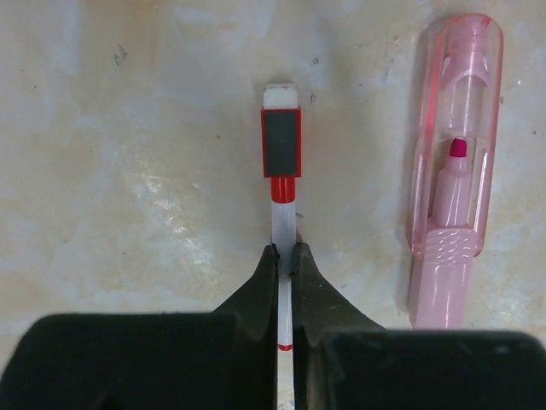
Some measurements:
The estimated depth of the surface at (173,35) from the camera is 12.3cm.
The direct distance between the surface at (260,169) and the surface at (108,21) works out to 7.0cm.
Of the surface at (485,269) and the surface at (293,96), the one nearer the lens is the surface at (293,96).
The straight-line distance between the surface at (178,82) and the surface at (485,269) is 14.1cm.
